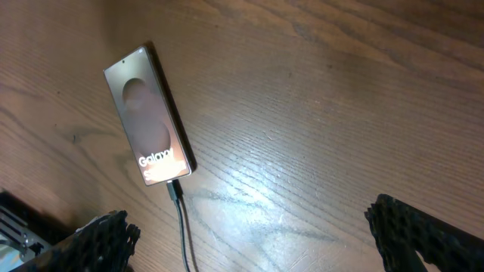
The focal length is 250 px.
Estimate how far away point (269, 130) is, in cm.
26.3
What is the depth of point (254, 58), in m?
0.257
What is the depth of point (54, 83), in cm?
35.9
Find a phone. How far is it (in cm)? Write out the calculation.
Pixel: (138, 87)
Edge pixels: (126, 56), (172, 179)
Size in pixels = √((172 - 126)² + (179 - 56)²) = 131 px
Real size ≈ 16.1 cm
Depth = focal length · real size / size in pixels = 250 · 16.1 / 131 = 30.7 cm
